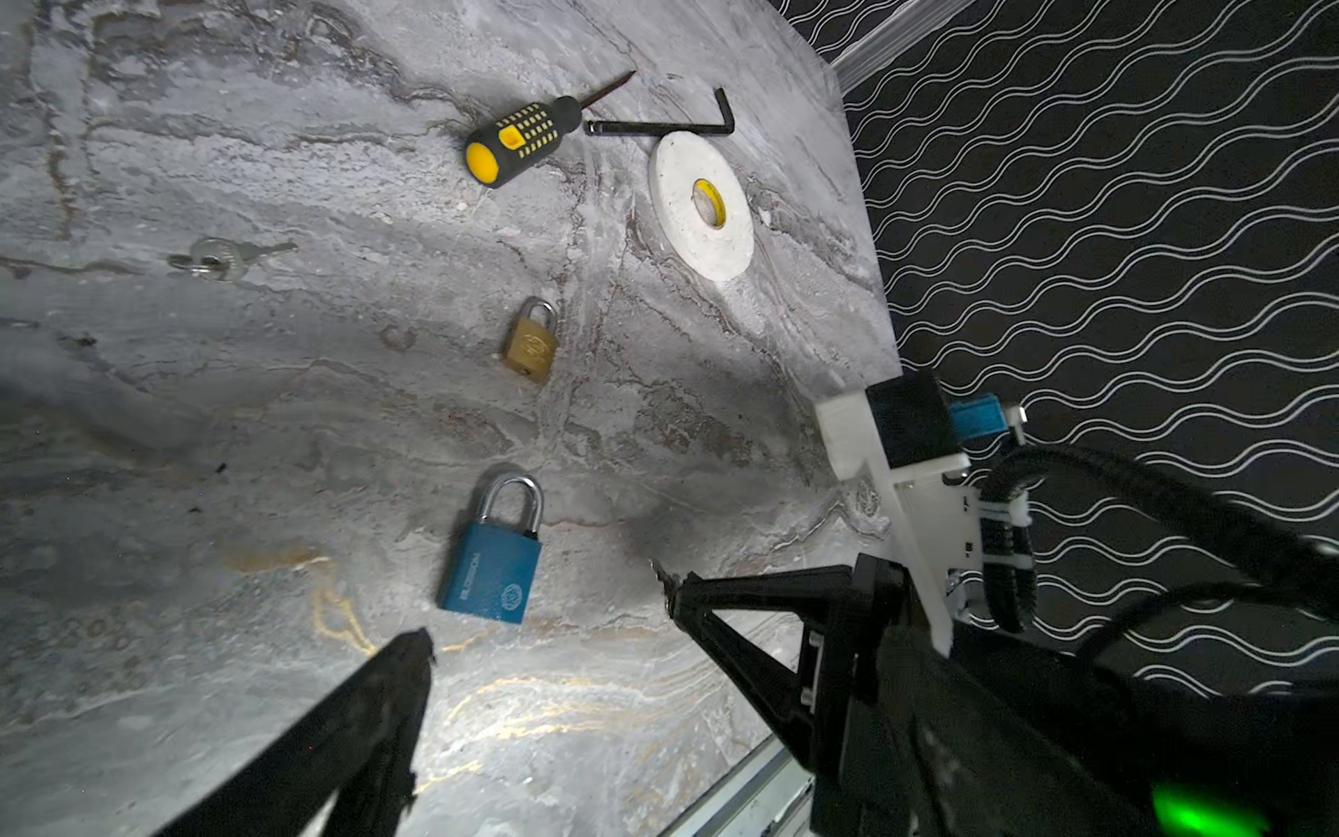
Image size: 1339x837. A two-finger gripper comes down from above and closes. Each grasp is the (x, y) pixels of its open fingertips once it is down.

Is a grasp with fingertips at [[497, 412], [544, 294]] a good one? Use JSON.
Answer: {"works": true}

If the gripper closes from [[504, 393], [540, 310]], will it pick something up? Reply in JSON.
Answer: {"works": true}

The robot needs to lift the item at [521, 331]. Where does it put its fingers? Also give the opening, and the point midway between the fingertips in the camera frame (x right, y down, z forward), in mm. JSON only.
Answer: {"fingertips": [[487, 329], [565, 372]], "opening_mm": 47, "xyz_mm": [-70, -20, 252]}

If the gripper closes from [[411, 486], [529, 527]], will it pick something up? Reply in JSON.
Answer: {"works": false, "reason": "finger_hits_object"}

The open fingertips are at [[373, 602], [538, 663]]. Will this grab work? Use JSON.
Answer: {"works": false, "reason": "slips"}

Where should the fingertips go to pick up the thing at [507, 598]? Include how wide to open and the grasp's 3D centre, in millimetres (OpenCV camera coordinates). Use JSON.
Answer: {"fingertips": [[437, 522], [550, 556]], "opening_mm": 58, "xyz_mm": [-75, 65, 219]}

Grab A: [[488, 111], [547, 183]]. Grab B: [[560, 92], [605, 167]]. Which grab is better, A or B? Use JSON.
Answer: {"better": "A", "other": "slips"}

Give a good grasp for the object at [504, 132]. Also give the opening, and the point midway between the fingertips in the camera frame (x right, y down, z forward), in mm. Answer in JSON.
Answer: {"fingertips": [[499, 105], [552, 183]], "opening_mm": 47, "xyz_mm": [-76, -135, 274]}

